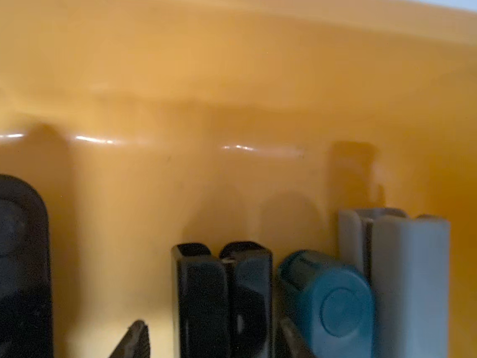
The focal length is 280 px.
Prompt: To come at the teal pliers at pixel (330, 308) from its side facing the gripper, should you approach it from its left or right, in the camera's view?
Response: left

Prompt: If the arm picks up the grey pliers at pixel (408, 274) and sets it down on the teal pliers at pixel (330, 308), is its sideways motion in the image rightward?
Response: no

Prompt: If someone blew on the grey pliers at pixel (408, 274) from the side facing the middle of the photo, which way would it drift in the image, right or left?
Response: right

